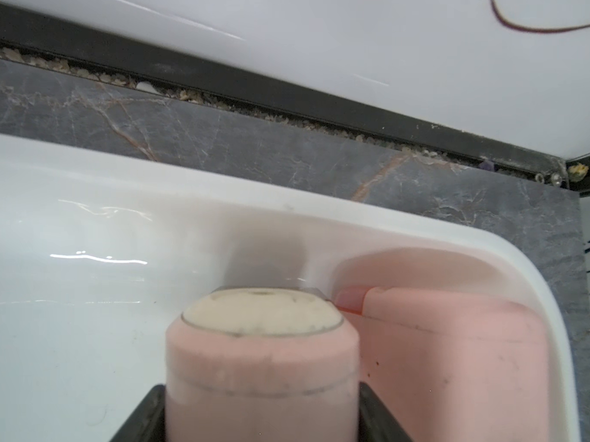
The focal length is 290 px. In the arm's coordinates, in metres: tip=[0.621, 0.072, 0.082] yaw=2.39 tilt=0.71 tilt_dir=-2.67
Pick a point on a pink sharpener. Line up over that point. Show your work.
Pink sharpener: at (261, 356)
Going straight down, the gripper lands at: (260, 398)
Gap right in the image ≈ -0.010 m
Gap up in the image ≈ 0.018 m
Image right, in the arm's axes = (cos(yaw), sin(yaw)) = (cos(2.39), sin(2.39)) = (-0.731, 0.683)
Image up, in the arm's axes = (-sin(yaw), cos(yaw)) = (-0.683, -0.731)
Move = gap right · image right + gap up · image up = -0.010 · (-0.731, 0.683) + 0.018 · (-0.683, -0.731) = (-0.005, -0.020) m
Target = tip + move = (0.621, 0.072) + (-0.005, -0.020) = (0.616, 0.052) m
Length of the move = √((-0.005)² + (-0.020)²) = 0.021 m
Lined up before moving (within 0.02 m)? 0.021 ≥ 0.02, so no
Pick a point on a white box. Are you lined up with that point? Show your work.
White box: at (346, 219)
Going straight down, the gripper lands at: (260, 398)
Gap right in the image ≈ 0.027 m
Gap up in the image ≈ 0.056 m
Image right, in the arm's axes = (cos(yaw), sin(yaw)) = (cos(2.39), sin(2.39)) = (-0.731, 0.683)
Image up, in the arm's axes = (-sin(yaw), cos(yaw)) = (-0.683, -0.731)
Move = gap right · image right + gap up · image up = 0.027 · (-0.731, 0.683) + 0.056 · (-0.683, -0.731) = (-0.058, -0.022) m
Target = tip + move = (0.621, 0.072) + (-0.058, -0.022) = (0.563, 0.050) m
Length of the move = √((-0.058)² + (-0.022)²) = 0.062 m
Lined up (within 0.02 m)? 0.062 ≥ 0.02, so no
